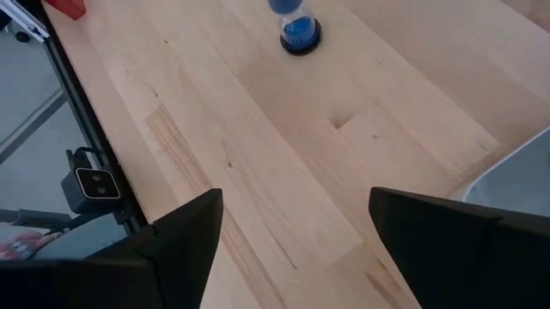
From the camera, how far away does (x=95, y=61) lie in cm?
41.4

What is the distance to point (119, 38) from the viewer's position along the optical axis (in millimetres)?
407

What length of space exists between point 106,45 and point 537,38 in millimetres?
511

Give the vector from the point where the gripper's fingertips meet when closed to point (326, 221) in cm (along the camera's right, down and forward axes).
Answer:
(3.9, 4.6, 15.8)

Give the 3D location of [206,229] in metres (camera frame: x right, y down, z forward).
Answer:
(-0.021, 0.024, 0.088)

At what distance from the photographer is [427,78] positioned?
0.262 m

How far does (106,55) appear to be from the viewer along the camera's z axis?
0.409 m

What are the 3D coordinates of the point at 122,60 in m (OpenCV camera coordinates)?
(-0.216, -0.133, 0.396)

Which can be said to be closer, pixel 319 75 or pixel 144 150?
pixel 319 75

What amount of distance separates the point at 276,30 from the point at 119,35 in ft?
0.812

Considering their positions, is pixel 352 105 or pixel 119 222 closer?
pixel 352 105

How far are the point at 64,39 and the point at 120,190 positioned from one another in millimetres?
296

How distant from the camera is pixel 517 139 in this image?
231mm

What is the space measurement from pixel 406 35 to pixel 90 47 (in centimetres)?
44.1

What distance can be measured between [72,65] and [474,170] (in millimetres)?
545

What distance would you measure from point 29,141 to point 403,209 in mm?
1981

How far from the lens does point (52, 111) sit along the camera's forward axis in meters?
1.490

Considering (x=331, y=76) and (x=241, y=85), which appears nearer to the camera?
(x=331, y=76)

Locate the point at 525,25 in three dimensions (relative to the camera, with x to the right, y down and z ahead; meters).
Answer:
(0.222, -0.113, 0.245)

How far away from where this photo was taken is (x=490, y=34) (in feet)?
0.828

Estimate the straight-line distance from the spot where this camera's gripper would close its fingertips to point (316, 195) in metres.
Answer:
0.170

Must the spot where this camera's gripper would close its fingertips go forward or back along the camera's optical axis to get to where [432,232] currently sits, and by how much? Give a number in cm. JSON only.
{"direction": "back", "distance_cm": 3.7}

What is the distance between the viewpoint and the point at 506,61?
244 millimetres

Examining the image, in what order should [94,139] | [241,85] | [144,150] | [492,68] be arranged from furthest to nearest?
[94,139], [144,150], [241,85], [492,68]

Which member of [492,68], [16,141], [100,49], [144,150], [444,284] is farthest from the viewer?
[16,141]

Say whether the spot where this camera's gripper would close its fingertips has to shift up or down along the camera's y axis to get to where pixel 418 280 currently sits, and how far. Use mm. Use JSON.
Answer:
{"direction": "down", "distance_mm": 18}

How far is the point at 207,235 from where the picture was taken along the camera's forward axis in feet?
0.292
